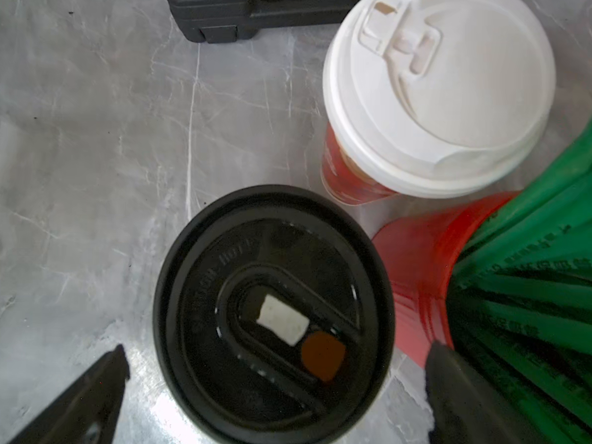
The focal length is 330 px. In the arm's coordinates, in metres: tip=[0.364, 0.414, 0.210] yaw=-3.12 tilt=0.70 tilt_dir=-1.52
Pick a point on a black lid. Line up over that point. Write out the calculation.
Black lid: at (274, 321)
Spot straight below the gripper: (271, 355)
Offset right in the image ≈ 0.001 m
Offset up in the image ≈ 0.010 m
Image right, in the arm's axes = (cos(yaw), sin(yaw)) = (cos(-3.12), sin(-3.12)) = (-1.000, -0.022)
Image up, in the arm's axes = (-sin(yaw), cos(yaw)) = (0.022, -1.000)
Move = offset right × image right + offset up × image up = 0.001 × (-1.000, -0.022) + 0.010 × (0.022, -1.000) = (-0.001, -0.010) m
Goal = tip + move = (0.364, 0.414) + (-0.001, -0.010) = (0.363, 0.404) m
Distance to move = √((-0.001)² + (-0.010)²) = 0.010 m
Lined up before the move (within 0.02 m)? 0.010 < 0.02, so yes
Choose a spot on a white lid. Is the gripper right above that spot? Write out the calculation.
White lid: at (439, 78)
Spot straight below the gripper: (271, 355)
Offset right in the image ≈ 0.064 m
Offset up in the image ≈ 0.093 m
Image right, in the arm's axes = (cos(yaw), sin(yaw)) = (cos(-3.12), sin(-3.12)) = (-1.000, -0.022)
Image up, in the arm's axes = (-sin(yaw), cos(yaw)) = (0.022, -1.000)
Move = offset right × image right + offset up × image up = 0.064 × (-1.000, -0.022) + 0.093 × (0.022, -1.000) = (-0.062, -0.094) m
Goal = tip + move = (0.364, 0.414) + (-0.062, -0.094) = (0.302, 0.320) m
Distance to move = √((-0.062)² + (-0.094)²) = 0.113 m
Lined up (within 0.02 m)? 0.113 ≥ 0.02, so no
